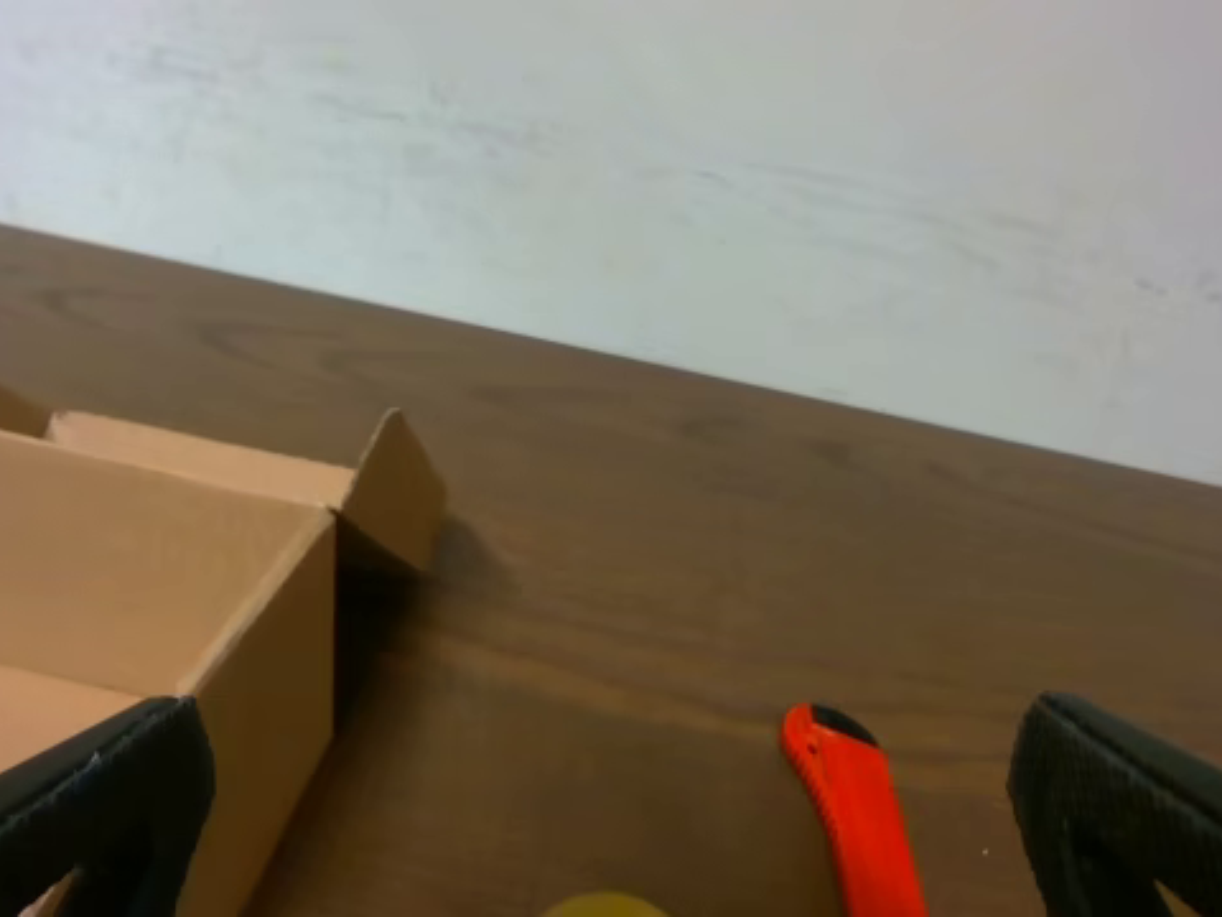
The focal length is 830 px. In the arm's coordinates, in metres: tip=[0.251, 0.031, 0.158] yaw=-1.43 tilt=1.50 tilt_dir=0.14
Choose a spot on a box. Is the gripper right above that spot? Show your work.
Box: at (57, 564)
Where the gripper would land: below the picture
Offset right in the picture ≈ -0.165 m
Offset up in the picture ≈ 0.151 m
Picture right, in the arm's axes = (cos(yaw), sin(yaw)) = (cos(-1.43), sin(-1.43)) = (0.140, -0.990)
Picture up, in the arm's axes = (-sin(yaw), cos(yaw)) = (0.990, 0.140)
Move = offset right × picture right + offset up × picture up = -0.165 × (0.140, -0.990) + 0.151 × (0.990, 0.140) = (0.126, 0.184) m
Target = tip + move = (0.251, 0.031) + (0.126, 0.184) = (0.377, 0.215) m
Distance to move = √(0.126² + 0.184²) = 0.223 m
Lined up (within 0.02 m)? 0.223 ≥ 0.02, so no
